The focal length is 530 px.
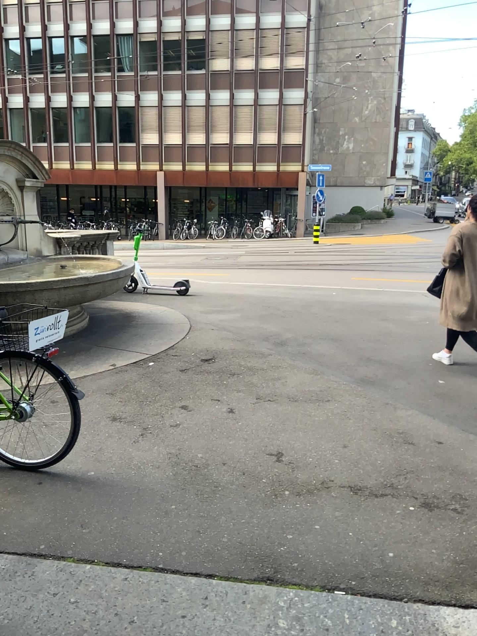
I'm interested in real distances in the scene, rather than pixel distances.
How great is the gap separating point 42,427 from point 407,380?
306 cm

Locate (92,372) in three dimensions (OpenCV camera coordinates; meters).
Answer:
(-1.32, 0.56, 4.78)

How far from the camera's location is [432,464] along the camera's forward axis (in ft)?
10.5

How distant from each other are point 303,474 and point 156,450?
37.0 inches

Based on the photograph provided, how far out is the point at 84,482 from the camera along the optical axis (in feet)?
9.55

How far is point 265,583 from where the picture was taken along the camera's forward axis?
213cm

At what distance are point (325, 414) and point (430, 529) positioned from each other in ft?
4.86

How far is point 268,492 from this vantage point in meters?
2.85

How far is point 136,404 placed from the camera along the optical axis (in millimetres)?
4066

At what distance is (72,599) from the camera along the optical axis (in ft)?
6.72

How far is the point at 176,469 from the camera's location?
3.08m

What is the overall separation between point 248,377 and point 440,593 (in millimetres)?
2833

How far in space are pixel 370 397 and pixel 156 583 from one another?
8.67ft

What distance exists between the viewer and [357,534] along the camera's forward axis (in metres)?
2.49

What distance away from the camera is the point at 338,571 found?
87.5 inches

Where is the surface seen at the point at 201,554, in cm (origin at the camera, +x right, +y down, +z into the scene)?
(-16, 107, 232)

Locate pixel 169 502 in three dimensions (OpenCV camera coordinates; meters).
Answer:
(-0.36, 0.99, 2.73)
